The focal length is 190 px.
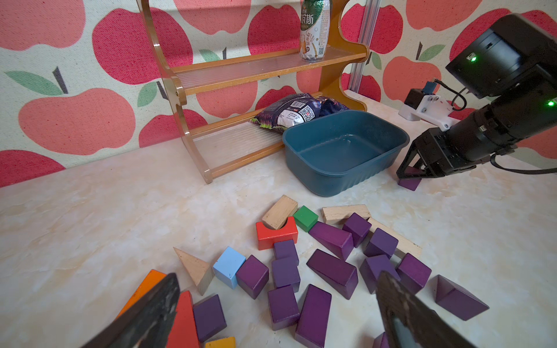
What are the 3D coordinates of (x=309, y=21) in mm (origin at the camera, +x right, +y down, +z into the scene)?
(73, -296, 414)

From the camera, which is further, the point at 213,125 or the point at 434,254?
the point at 213,125

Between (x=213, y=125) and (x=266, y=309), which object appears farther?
(x=213, y=125)

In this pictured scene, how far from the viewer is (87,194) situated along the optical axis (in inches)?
14.27

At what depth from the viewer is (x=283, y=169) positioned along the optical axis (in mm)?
417

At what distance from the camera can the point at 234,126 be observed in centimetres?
54.9

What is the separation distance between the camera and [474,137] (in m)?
0.250

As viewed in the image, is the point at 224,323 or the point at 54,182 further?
the point at 54,182

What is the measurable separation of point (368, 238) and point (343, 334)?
5.03 inches

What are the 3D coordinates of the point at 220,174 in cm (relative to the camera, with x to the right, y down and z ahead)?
(-10.6, 0.8, 37.9)

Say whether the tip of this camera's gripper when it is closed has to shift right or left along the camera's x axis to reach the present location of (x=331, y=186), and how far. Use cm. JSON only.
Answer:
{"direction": "right", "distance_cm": 9.6}

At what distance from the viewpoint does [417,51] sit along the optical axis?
1.949ft

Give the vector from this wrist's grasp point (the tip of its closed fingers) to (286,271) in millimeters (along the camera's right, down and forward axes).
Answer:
(14, 64, 140)

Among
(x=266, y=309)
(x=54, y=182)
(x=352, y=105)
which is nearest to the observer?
(x=266, y=309)

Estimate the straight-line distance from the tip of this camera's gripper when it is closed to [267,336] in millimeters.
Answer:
169

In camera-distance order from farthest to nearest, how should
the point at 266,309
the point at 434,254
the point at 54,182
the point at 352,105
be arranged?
the point at 352,105, the point at 54,182, the point at 434,254, the point at 266,309

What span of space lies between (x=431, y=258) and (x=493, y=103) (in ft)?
0.662

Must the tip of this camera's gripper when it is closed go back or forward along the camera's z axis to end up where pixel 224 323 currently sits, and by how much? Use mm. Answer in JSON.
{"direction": "forward", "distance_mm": 115}

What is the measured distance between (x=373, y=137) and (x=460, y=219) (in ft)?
0.683

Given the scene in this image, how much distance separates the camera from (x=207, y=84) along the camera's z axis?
12.81 inches

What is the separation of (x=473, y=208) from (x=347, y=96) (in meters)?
0.389

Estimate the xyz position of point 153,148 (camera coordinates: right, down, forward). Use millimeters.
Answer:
(-294, -48, 470)

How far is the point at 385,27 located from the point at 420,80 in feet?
0.666

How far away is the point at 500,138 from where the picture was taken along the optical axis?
0.228 metres

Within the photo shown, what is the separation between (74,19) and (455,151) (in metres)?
0.662

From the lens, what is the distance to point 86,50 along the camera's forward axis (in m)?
0.377

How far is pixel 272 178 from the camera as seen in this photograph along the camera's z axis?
39.5 cm
